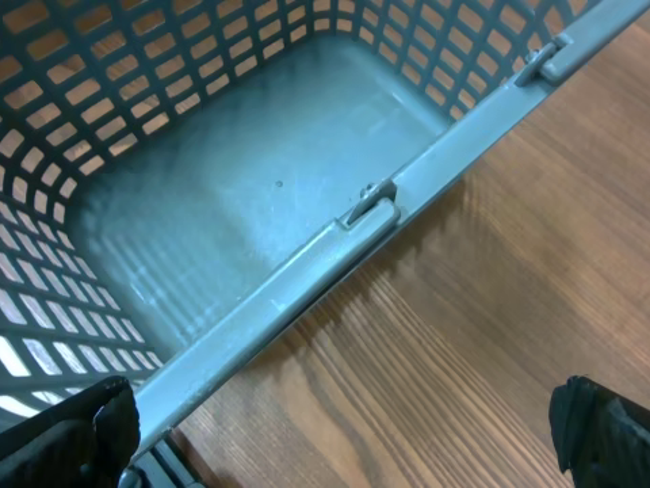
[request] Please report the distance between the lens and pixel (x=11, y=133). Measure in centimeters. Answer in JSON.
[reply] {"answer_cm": 38.7}
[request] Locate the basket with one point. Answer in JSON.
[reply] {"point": [255, 204]}
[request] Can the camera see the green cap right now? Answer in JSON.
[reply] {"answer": false}
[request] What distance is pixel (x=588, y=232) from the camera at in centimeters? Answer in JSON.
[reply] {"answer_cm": 45.6}
